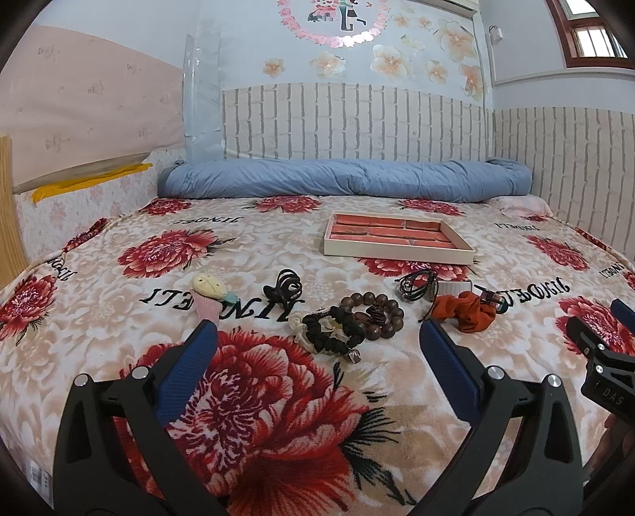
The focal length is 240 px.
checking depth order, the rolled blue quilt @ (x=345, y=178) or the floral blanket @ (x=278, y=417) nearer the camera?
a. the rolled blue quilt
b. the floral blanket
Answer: b
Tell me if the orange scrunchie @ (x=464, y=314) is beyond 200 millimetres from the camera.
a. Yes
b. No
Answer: a
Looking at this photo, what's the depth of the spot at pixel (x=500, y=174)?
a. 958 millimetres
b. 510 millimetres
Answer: a
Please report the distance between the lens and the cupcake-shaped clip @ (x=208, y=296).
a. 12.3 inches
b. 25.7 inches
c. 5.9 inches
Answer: a
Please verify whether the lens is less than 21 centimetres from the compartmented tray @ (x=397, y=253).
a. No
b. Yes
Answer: a
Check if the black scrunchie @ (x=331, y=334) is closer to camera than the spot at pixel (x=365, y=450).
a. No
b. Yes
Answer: a
